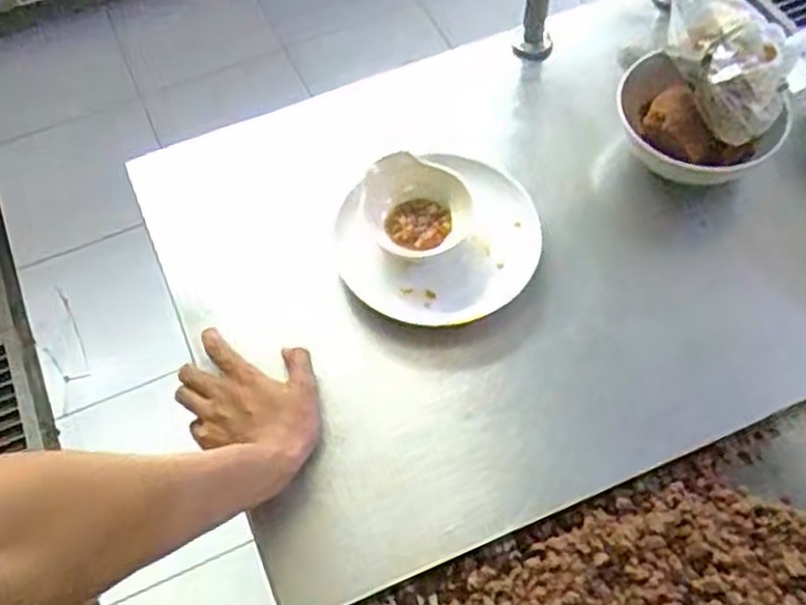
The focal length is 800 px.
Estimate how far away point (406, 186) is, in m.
0.742
